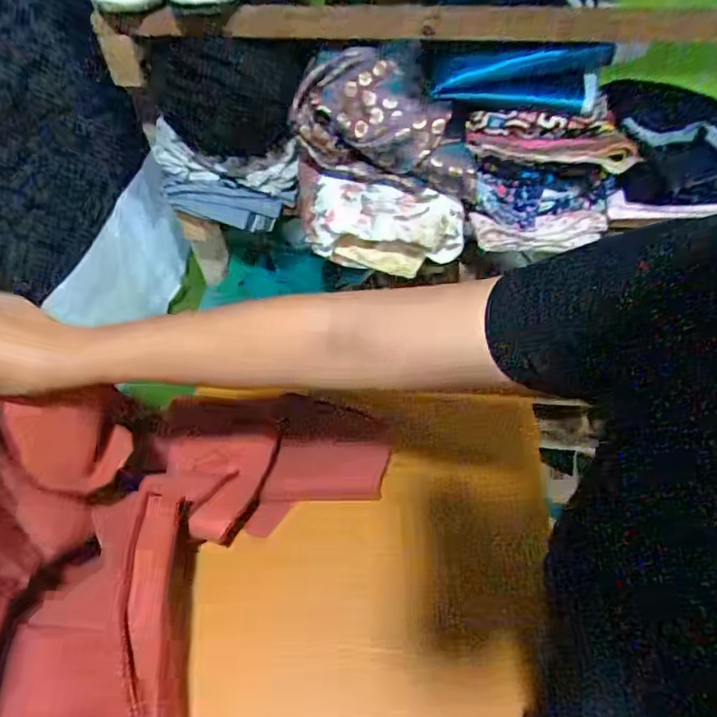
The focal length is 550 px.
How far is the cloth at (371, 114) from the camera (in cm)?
64.7
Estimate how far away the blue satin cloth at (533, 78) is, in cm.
62.2
